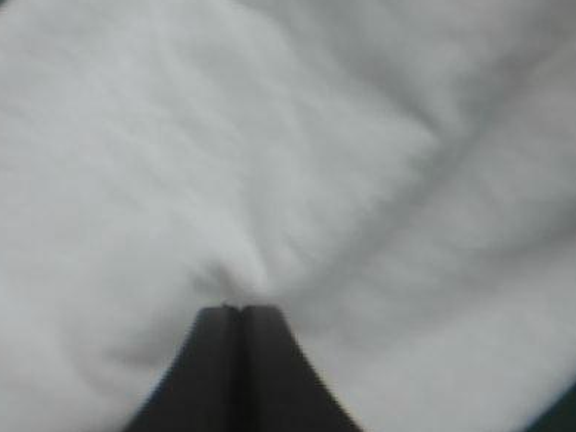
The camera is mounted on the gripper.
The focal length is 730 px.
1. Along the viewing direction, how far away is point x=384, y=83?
19.0 cm
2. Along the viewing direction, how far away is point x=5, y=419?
16.3 cm
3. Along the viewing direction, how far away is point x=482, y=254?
19.7 cm
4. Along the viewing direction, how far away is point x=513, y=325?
19.9 cm
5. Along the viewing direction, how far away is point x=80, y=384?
16.7 cm
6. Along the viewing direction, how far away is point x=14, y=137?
15.9 cm
